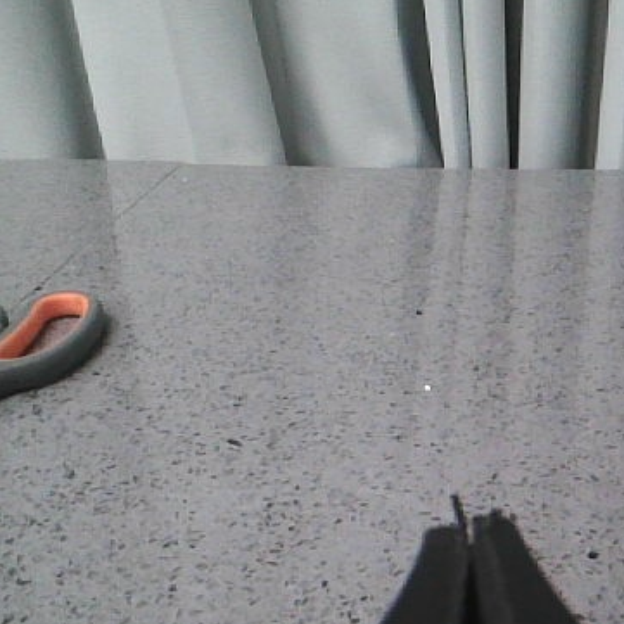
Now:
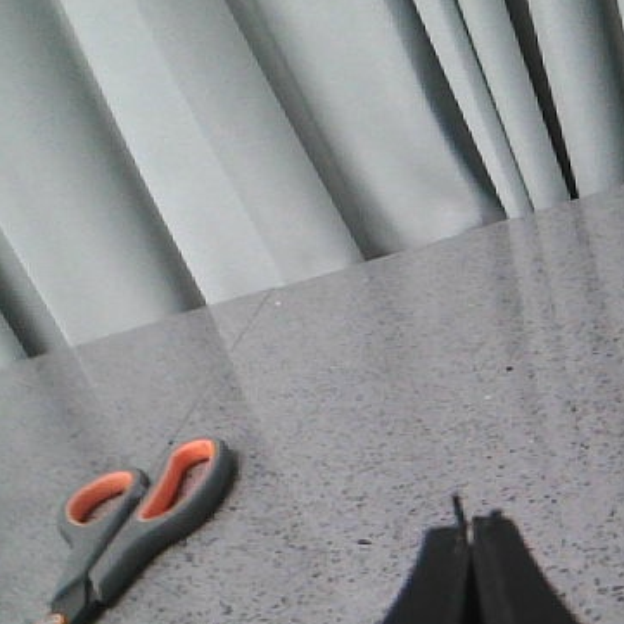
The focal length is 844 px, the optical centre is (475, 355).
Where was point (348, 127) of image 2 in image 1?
[308, 22]
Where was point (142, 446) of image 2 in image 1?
[4, 283]
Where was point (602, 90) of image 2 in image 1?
[570, 72]
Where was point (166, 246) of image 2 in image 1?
[77, 83]
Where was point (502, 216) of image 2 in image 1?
[438, 164]
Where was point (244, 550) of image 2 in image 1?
[100, 418]
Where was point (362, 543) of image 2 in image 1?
[231, 443]
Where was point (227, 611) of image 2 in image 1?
[70, 474]
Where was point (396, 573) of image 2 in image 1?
[263, 480]
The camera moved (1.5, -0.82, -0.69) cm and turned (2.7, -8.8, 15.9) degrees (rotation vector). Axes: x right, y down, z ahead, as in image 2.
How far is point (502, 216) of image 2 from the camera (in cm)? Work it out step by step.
In image 1: (438, 164)
Lens distortion: small
With the camera's turn undone = (438, 164) rotated by (-2.7, 8.8, -15.9) degrees = (521, 204)
Shift in x = 521 − 502 = 19 px
Pixels from centre = 521 − 475 = 46 px
Depth = (focal length × move right − pixels from centre × move ahead) / shift = (844 × 1.5 − 46 × (-0.69)) / 19 = (1266 − (-31.74)) / 19 = 1297.74 / 19 = 68.3 cm
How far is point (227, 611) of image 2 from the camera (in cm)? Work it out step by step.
In image 1: (70, 474)
Lens distortion: small
With the camera's turn undone = (70, 474) rotated by (-2.7, 8.8, -15.9) degrees = (265, 591)
Shift in x = 265 − 227 = 38 px
Pixels from centre = 265 − 475 = -210 px
Depth = (focal length × move right − pixels from centre × move ahead) / shift = (844 × 1.5 − (-210) × (-0.69)) / 38 = (1266 − 144.9) / 38 = 1121.1 / 38 = 29.5 cm
